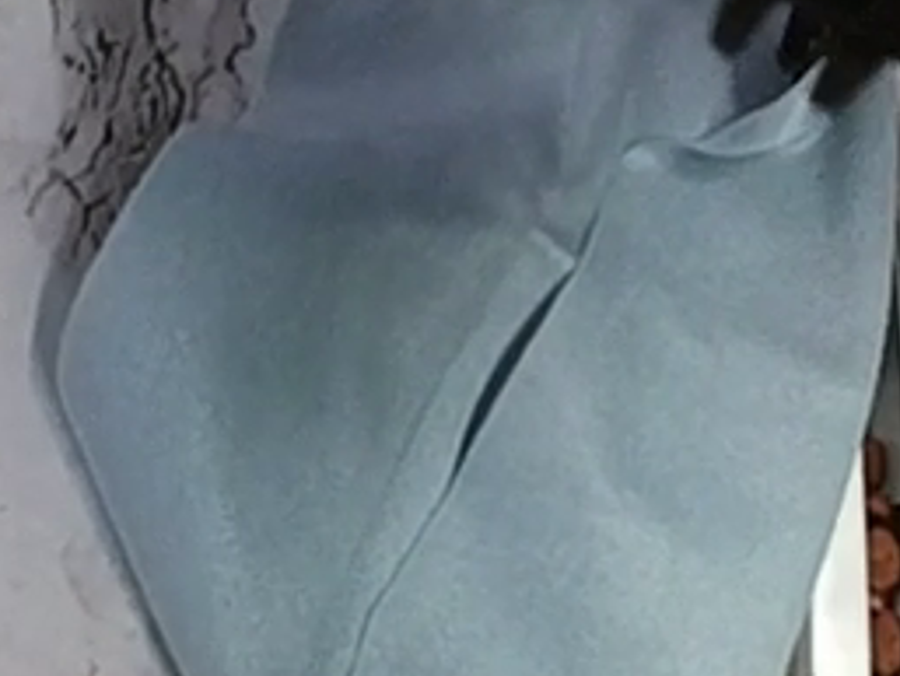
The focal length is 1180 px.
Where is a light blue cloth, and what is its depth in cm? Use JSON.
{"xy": [467, 359], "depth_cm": 13.4}
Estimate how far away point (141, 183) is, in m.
0.131
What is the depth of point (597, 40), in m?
0.159
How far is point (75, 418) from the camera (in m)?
0.120
